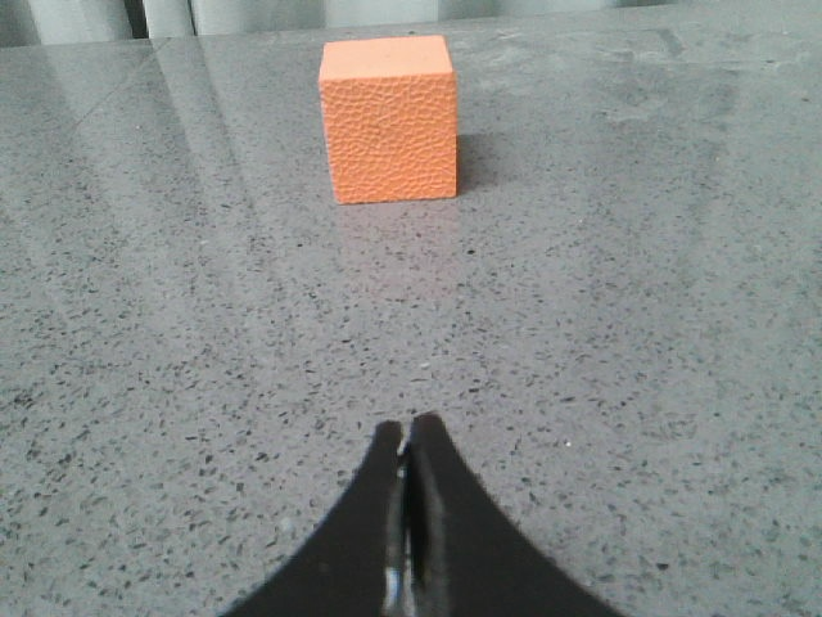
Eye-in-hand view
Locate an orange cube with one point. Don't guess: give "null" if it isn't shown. (x=388, y=118)
